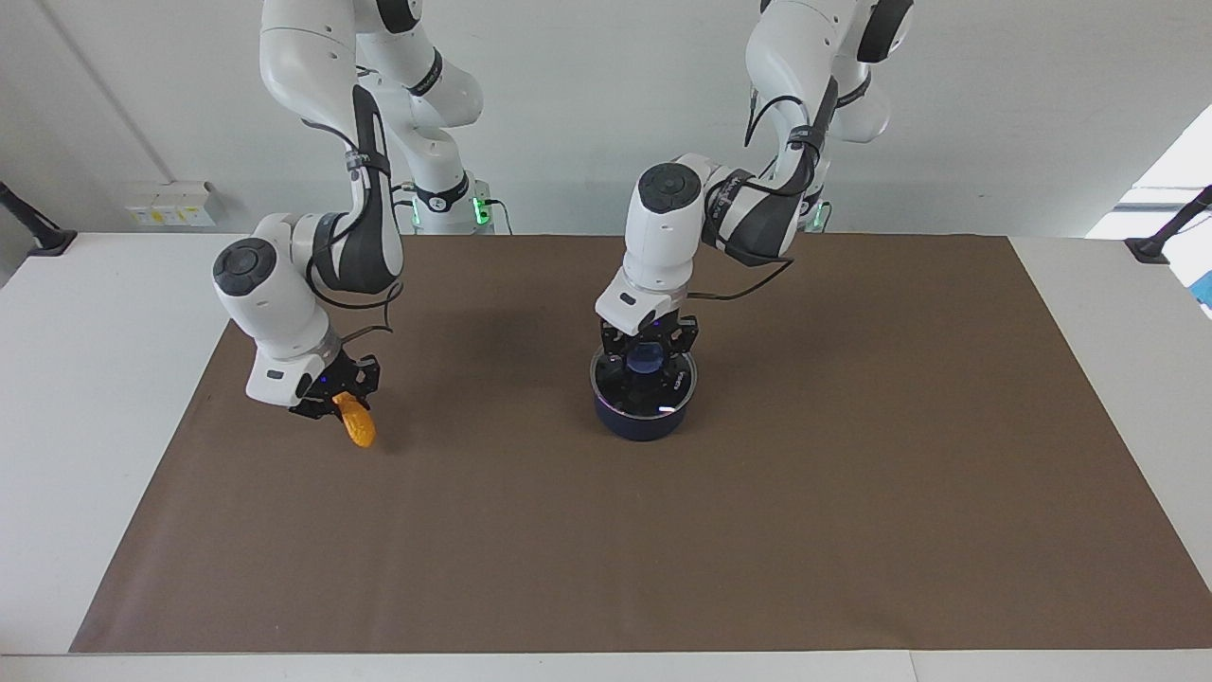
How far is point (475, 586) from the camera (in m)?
0.82
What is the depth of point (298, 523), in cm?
87.4
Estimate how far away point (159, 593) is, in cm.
81.0
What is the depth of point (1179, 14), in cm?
151.0
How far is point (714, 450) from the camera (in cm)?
95.5
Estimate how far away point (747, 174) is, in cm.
66.6
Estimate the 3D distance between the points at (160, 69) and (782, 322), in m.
1.75
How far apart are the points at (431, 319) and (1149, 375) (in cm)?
132.7
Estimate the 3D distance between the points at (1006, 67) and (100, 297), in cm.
224.7
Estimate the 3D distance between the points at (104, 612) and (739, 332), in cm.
106.0
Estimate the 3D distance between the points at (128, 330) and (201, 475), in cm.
37.8
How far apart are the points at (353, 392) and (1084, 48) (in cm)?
202.7
